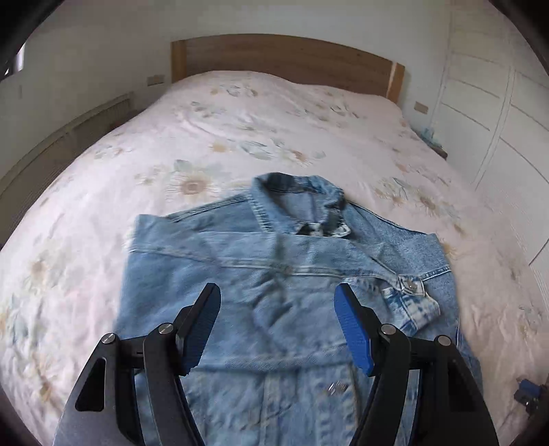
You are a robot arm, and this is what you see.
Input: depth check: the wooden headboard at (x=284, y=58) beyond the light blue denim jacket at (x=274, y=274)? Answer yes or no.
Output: Yes
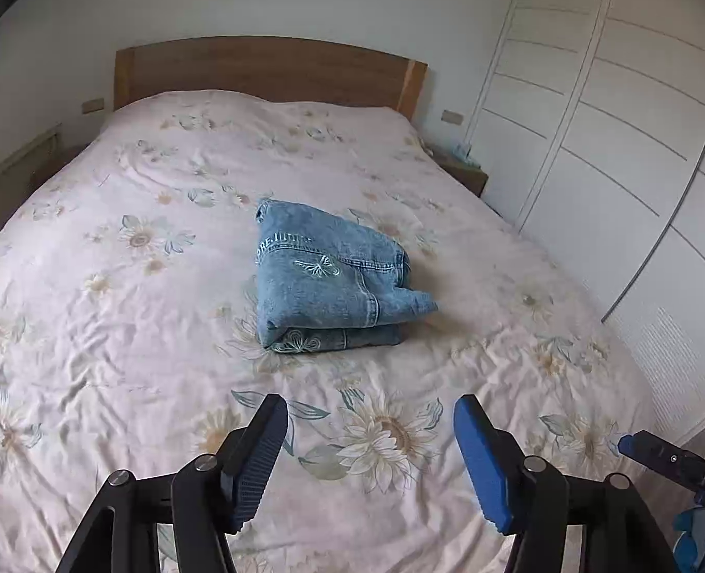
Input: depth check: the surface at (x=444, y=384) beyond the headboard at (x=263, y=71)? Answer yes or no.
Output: No
